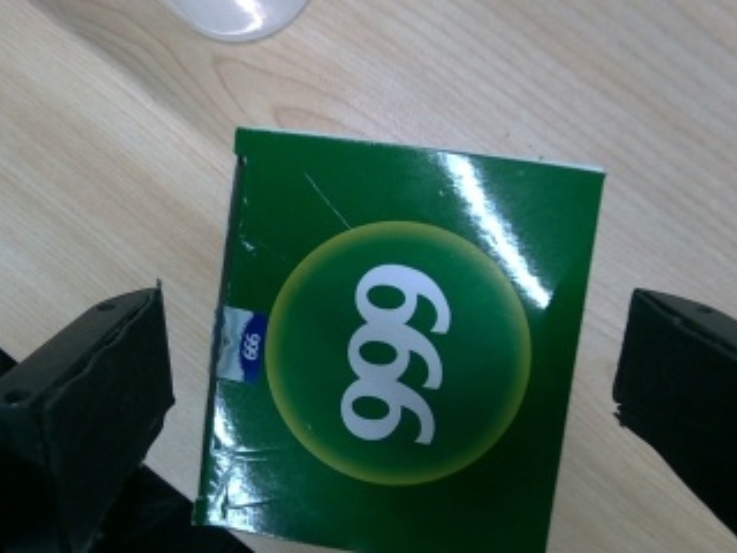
Q: Distance from camera: which is greater, pixel (487,475) or pixel (692,284)? Return JSON.
A: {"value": "pixel (692,284)"}
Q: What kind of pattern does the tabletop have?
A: It has a pale wood-grain pattern.
Q: More than 10 inches between the camera and pixel (606,93)? Return JSON.
A: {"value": false}
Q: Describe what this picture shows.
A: A shiny green box printed with "999" in a yellow-edged circle sits on a light wooden surface between two black gripper jaws, with part of a clear, rounded object at the top edge.
Q: is the camera less than 6 inches away from the green box at pixel (401,355)
Return JSON.
A: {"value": true}
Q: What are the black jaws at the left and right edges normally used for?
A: Gripping and holding objects
